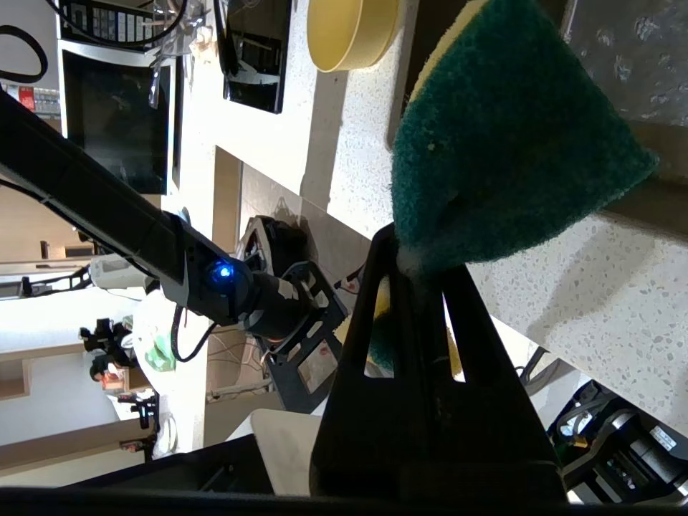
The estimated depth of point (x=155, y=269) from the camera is 52.3cm.
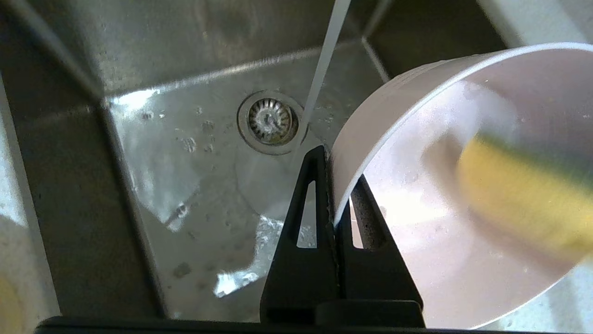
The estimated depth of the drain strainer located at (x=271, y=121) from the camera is 50.7cm.
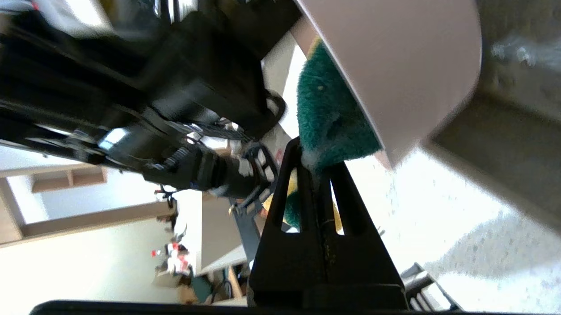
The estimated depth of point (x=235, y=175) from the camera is 54.8cm.
